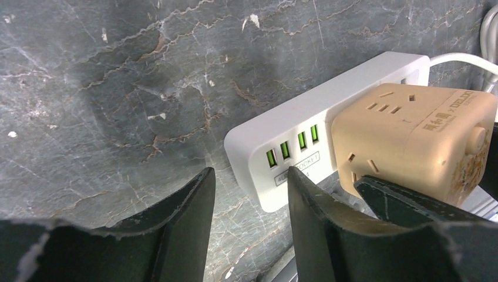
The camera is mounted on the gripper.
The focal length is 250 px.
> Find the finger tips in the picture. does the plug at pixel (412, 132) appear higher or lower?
The plug at pixel (412, 132) is higher in the picture.
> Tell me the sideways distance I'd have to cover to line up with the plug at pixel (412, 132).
Probably 7.1 cm right.
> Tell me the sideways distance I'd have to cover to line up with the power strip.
Probably 1.8 cm right.
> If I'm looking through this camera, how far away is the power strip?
Looks like 13.9 cm.
